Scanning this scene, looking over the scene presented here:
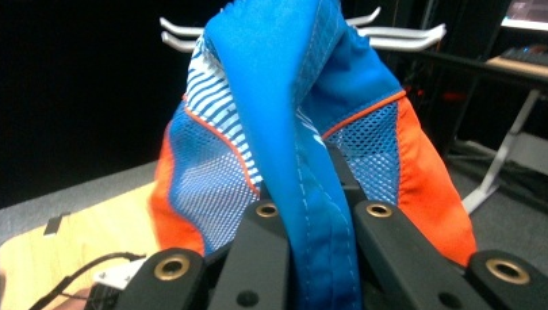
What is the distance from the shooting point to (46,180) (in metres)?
1.391

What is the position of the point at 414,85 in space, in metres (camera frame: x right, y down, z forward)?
(0.944, -0.463, 1.949)

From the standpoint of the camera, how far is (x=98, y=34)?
1.251m

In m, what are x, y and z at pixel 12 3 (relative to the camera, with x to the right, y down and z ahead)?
(-0.937, -0.545, 1.056)

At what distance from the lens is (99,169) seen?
152.1cm

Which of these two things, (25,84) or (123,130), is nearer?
(25,84)

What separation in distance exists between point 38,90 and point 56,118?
13.5cm

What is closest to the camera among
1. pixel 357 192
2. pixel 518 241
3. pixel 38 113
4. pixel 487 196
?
pixel 357 192

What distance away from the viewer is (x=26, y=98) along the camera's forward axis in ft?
3.955

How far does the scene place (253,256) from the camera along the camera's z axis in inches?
2.37

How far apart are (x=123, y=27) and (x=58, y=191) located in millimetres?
857

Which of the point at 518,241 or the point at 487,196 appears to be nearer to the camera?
the point at 518,241

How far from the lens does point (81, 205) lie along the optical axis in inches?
55.02

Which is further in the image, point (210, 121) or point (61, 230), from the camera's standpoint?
point (61, 230)

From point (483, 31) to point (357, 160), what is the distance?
1755 millimetres

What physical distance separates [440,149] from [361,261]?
2.193 metres

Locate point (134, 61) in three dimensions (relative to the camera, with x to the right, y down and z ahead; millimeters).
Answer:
(-662, -445, 1394)

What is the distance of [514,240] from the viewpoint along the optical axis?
1.345 m

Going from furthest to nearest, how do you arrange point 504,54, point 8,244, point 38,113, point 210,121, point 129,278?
point 38,113
point 504,54
point 8,244
point 129,278
point 210,121

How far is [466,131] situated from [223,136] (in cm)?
233.9

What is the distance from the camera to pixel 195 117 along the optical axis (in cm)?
12.4

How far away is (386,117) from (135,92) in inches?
60.97

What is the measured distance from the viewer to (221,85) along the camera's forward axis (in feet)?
0.398
